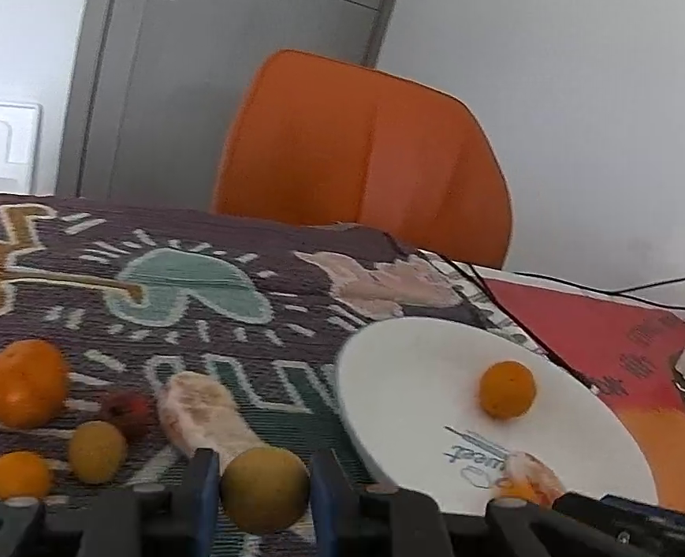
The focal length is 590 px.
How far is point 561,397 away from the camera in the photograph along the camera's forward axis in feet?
1.231

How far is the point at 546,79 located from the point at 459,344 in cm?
97.8

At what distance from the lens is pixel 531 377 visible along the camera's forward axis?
14.31 inches

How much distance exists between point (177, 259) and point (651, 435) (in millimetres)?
422

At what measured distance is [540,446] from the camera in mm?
354

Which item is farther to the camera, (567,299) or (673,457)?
(567,299)

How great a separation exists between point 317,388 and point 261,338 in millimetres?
54

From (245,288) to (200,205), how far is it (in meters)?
1.417

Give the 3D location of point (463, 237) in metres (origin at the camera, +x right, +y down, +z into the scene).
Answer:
(0.187, -0.065, 0.892)

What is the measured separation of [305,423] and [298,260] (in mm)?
197

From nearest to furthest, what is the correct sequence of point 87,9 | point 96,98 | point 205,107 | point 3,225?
point 3,225 < point 87,9 < point 96,98 < point 205,107

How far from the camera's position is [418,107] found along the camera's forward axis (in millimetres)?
886

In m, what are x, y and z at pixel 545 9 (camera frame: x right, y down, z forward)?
(0.464, -0.596, 1.155)

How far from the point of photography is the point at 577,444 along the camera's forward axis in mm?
349

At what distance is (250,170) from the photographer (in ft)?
2.356

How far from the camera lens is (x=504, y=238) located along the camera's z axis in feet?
2.941

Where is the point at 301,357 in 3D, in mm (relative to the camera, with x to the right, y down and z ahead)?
(-26, 49, 368)

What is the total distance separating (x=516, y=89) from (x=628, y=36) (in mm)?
325

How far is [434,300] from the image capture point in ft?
1.639

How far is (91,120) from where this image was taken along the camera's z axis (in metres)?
1.507

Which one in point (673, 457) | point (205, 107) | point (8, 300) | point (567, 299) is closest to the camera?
point (8, 300)

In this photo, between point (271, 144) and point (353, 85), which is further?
point (353, 85)

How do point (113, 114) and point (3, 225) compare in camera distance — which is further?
point (113, 114)
